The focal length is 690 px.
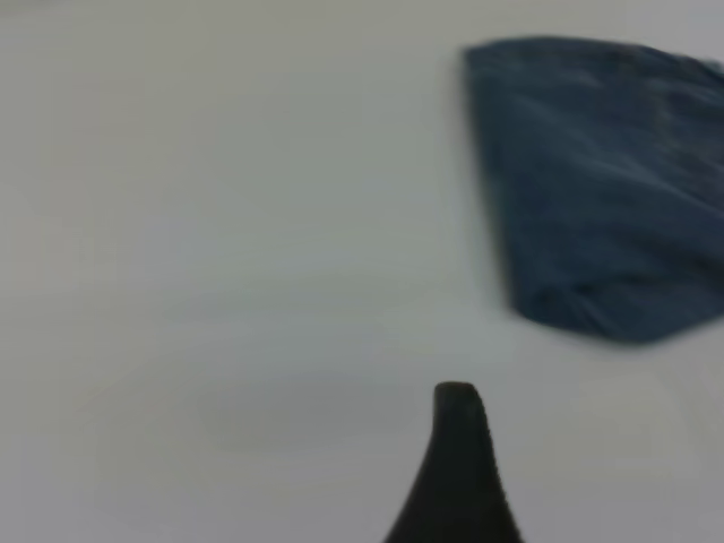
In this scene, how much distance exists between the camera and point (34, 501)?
0.40 metres

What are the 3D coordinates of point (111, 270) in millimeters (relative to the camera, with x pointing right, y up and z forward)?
(-179, 7, 484)

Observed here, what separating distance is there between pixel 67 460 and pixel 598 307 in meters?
0.36

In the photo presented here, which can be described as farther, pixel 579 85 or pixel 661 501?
pixel 579 85

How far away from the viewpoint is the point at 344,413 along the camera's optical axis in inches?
17.15

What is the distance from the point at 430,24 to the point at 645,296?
0.32 m

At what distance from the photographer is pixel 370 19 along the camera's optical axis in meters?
0.64

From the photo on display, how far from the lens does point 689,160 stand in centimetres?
55.0

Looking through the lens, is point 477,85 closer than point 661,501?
No

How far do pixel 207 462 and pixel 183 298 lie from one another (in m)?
0.12

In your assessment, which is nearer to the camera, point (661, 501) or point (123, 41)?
point (661, 501)

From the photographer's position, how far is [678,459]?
428 mm

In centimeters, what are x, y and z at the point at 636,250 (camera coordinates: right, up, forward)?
(19.4, 2.2, 50.8)

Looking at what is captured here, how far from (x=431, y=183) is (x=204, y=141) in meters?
0.18

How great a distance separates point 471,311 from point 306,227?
0.444 feet

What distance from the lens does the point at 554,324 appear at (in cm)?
47.5

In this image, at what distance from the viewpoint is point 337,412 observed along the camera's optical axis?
1.430 ft

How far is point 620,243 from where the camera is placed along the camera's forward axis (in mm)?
509

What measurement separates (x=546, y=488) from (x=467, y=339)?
106mm

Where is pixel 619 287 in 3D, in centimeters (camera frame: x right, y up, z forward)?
(17.6, -0.5, 49.3)

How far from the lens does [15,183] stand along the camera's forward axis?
1.703ft
